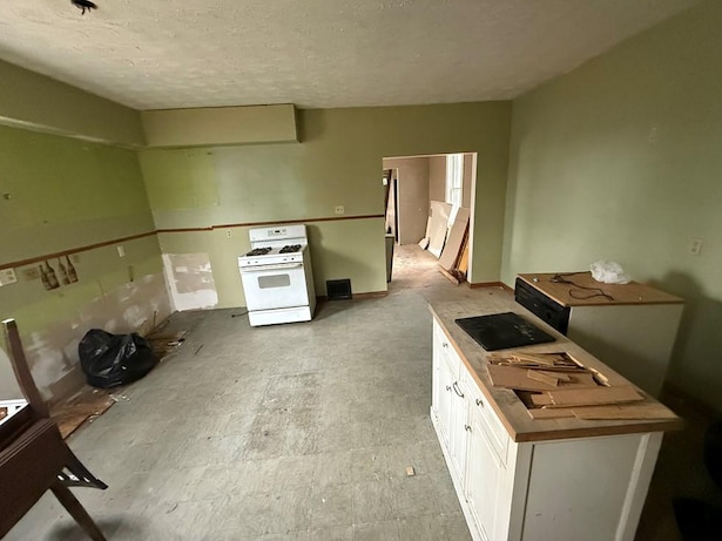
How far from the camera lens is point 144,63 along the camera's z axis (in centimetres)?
217

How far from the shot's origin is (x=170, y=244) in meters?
3.99

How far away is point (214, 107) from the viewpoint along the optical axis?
3.32 meters

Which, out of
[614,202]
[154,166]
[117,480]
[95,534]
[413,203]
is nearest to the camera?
[95,534]

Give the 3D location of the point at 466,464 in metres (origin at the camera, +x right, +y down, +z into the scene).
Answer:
(0.49, 0.90, 1.37)

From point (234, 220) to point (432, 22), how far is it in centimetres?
313

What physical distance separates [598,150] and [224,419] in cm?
373

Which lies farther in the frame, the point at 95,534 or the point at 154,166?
the point at 154,166

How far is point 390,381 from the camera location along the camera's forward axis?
246 cm

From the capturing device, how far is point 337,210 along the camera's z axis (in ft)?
13.2

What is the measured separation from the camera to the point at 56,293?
251 centimetres

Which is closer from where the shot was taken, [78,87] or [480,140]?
[78,87]

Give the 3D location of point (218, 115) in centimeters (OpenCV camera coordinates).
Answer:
(-158, -173, 335)

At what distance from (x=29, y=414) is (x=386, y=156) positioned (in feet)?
12.4

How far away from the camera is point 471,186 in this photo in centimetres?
424

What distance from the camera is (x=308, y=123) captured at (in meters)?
3.70

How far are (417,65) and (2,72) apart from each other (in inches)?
112

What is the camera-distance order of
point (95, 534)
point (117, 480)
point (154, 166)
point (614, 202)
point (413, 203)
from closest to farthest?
1. point (95, 534)
2. point (117, 480)
3. point (614, 202)
4. point (154, 166)
5. point (413, 203)

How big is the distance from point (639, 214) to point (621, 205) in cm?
18

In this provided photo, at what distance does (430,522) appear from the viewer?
1.41 meters

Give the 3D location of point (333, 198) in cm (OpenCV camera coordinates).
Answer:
(-36, -96, 397)

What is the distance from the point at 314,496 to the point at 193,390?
1.51m
